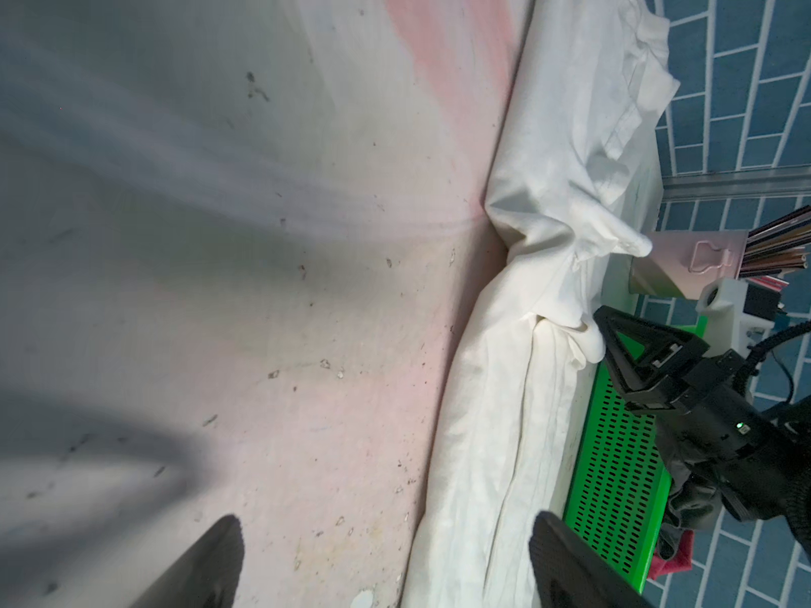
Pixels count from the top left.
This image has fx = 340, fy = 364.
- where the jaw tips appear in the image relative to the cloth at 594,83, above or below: below
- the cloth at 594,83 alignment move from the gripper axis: right: 15.2 centimeters, up: 12.6 centimeters
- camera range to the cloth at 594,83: 23.9 centimeters
